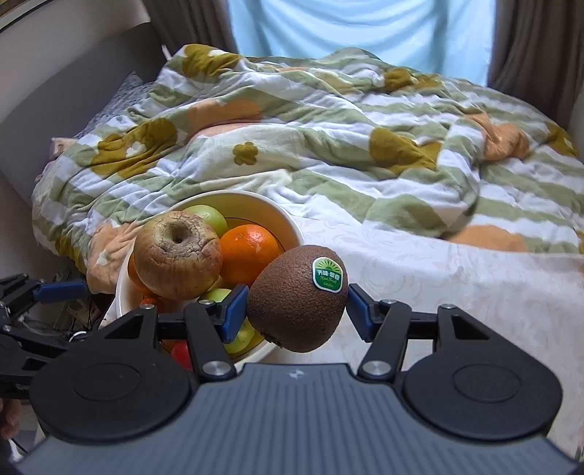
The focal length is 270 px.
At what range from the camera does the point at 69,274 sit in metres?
0.846

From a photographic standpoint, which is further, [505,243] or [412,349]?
[505,243]

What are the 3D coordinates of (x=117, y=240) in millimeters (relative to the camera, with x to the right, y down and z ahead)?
(-438, 41, 568)

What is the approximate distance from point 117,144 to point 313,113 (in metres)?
0.627

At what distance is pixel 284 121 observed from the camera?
2.332 feet

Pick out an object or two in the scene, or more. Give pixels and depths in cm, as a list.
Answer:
- brown kiwi (292, 311): 11.2 cm
- bowl (256, 208): 27.1 cm

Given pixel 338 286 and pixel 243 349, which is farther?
pixel 243 349

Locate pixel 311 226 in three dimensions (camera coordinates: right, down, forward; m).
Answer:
(0.018, 0.002, 0.292)

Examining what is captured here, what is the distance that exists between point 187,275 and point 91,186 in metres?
0.730

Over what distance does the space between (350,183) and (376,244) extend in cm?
32.0

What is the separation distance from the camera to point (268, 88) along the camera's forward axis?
0.703 metres

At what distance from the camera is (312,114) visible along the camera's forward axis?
2.304 ft

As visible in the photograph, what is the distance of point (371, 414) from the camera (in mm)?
42

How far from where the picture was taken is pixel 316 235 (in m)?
0.277

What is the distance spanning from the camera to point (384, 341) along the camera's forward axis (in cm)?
7.0

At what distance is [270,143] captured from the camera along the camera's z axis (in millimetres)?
619

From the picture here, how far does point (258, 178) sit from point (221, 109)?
0.939 ft

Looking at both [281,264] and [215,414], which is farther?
[281,264]
